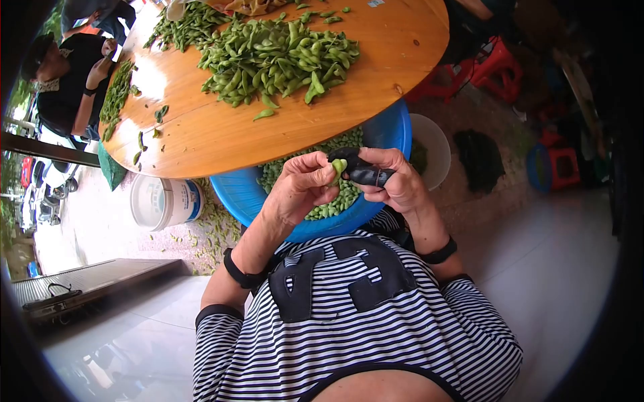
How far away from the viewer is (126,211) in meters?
1.021

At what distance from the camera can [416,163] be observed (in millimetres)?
890

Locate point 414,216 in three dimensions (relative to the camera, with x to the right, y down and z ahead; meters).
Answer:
(0.150, 0.039, 0.269)

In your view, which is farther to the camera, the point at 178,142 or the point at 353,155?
the point at 178,142

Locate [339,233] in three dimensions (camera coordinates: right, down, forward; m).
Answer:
(0.047, 0.071, 0.331)

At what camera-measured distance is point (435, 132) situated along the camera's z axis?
2.237ft

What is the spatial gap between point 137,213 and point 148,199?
12.9 cm

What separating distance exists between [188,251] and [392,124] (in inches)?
48.36

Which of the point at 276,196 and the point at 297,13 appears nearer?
the point at 276,196

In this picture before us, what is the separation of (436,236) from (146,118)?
0.611 m

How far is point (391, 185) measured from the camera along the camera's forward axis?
9.25 inches

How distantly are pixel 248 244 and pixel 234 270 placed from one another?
5.7 cm

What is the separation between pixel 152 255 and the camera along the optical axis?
1060mm

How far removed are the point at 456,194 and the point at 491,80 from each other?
83.9cm

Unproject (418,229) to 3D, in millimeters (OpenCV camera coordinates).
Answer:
(164, 61, 280)

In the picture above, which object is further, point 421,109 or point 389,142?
point 421,109

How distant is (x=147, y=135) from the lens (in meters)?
0.327

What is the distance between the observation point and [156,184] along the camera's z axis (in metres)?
0.880

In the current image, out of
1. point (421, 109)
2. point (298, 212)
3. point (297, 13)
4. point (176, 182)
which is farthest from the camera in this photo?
point (421, 109)

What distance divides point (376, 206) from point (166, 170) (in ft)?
1.276

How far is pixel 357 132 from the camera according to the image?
469 millimetres

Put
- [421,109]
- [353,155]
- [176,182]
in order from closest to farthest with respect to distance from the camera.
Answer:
[353,155], [176,182], [421,109]

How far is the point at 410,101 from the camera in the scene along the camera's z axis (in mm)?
1002
